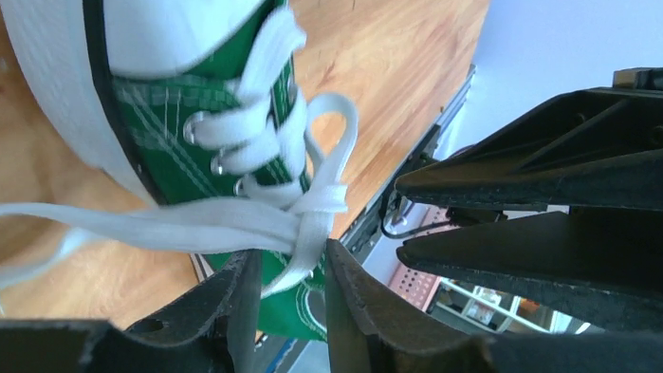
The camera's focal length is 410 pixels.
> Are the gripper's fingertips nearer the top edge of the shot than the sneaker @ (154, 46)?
No.
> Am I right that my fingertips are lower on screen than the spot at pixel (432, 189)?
Yes.
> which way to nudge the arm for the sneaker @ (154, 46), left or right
Going by the photo, left.
